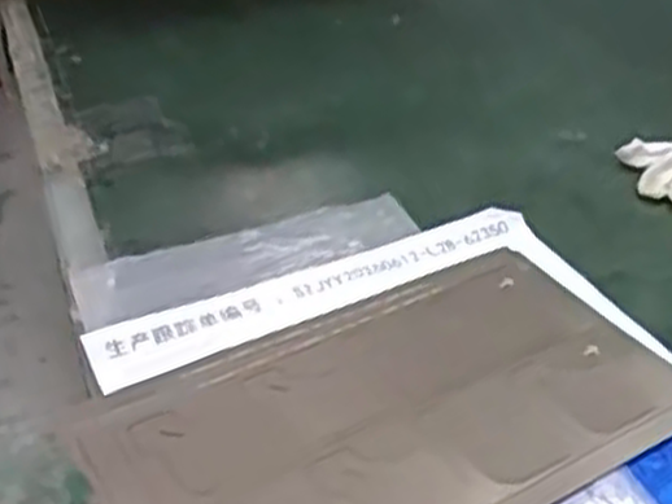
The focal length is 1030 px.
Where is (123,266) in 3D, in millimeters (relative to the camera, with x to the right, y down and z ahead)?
(-133, 9, 658)

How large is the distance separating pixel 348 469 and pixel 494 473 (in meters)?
0.074

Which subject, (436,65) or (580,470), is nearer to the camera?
(580,470)

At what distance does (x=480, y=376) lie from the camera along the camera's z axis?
56.9cm

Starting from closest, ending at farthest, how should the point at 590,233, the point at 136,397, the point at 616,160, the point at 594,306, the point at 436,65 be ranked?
1. the point at 136,397
2. the point at 594,306
3. the point at 590,233
4. the point at 616,160
5. the point at 436,65

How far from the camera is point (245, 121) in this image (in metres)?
0.806

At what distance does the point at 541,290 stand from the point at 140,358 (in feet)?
0.798

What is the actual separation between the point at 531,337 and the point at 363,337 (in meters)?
0.098

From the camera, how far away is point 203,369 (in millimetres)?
571

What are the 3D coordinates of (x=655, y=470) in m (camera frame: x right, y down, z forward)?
(0.160, 0.110, 0.504)

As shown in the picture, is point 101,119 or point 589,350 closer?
point 589,350

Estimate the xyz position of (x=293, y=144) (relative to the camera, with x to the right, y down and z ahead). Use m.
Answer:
(-0.032, -0.082, 0.791)

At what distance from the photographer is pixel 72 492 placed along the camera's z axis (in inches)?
57.42

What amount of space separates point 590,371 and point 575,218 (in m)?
0.162

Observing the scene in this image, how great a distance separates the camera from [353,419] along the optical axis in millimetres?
549

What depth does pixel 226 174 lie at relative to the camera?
760 millimetres

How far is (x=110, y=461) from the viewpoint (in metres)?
0.505

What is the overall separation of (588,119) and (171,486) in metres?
0.493

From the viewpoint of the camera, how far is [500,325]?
59.7cm

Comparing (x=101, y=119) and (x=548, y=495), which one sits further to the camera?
(x=101, y=119)

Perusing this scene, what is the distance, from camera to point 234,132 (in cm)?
79.5

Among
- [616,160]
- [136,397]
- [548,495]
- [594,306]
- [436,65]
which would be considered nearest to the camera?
[548,495]

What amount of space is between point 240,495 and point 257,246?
209 millimetres
